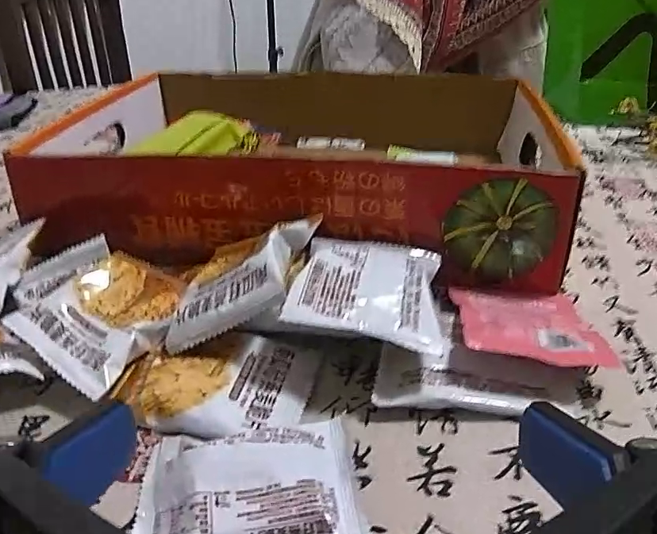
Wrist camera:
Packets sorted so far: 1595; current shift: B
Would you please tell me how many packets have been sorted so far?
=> 1595 packets
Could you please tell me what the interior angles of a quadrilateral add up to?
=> The interior angles of a quadrilateral add up to 360 degrees.
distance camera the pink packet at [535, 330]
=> 24.4 cm
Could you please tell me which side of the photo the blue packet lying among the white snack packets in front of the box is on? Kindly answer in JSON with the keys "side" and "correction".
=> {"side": "right", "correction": "The packet lying there is pink, not blue."}
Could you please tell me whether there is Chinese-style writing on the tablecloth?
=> Yes, there is.
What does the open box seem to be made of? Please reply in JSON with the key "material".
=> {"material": "cardboard"}
